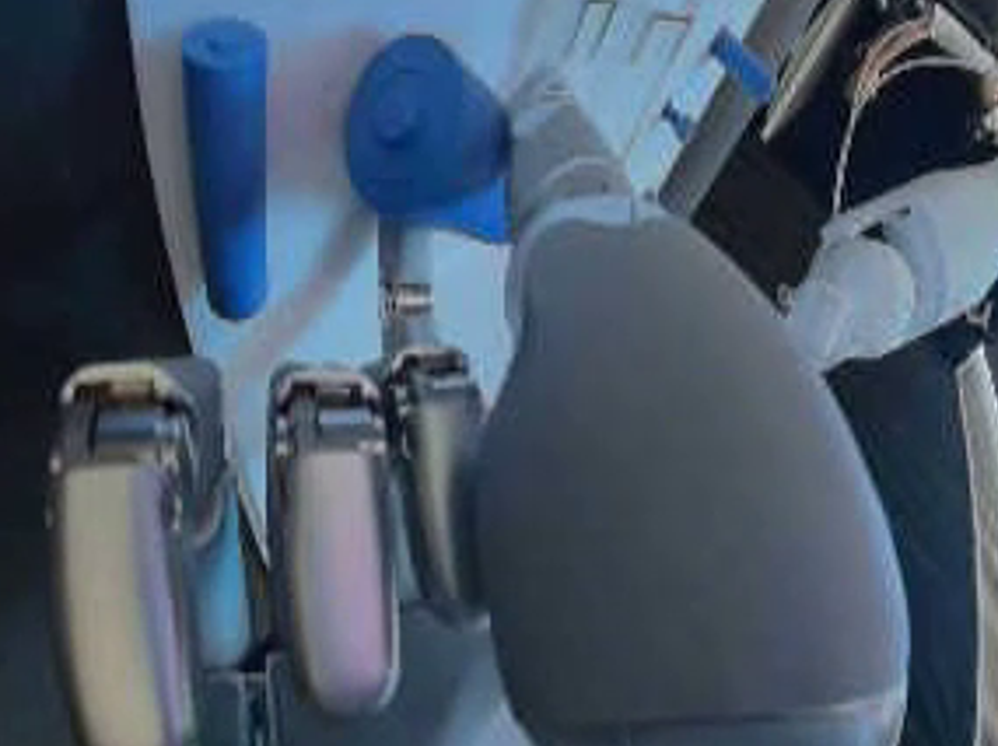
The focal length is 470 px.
Please report the distance between the lens and the blue cylinder at x=222, y=162. I need it in inches. Just the number.
2.8
Actual length of the blue cylinder at x=222, y=162, please. I need it in inches. Just the number.
1.9
